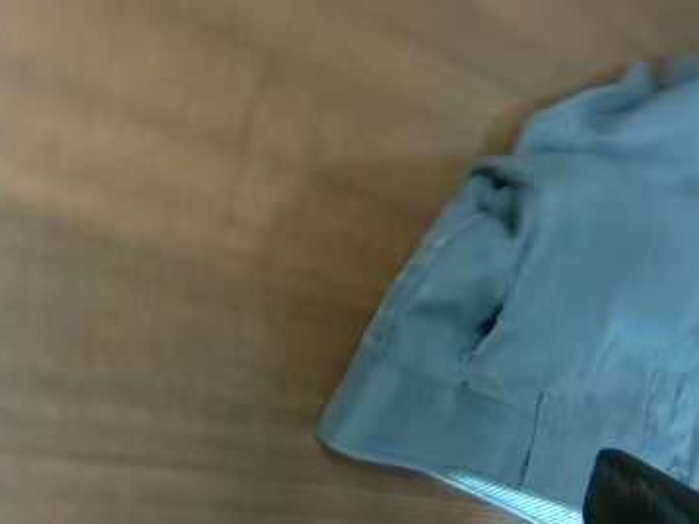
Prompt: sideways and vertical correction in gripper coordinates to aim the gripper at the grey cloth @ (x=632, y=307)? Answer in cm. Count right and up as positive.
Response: +18.8, -10.2

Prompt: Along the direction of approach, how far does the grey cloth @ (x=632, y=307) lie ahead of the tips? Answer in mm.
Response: 224

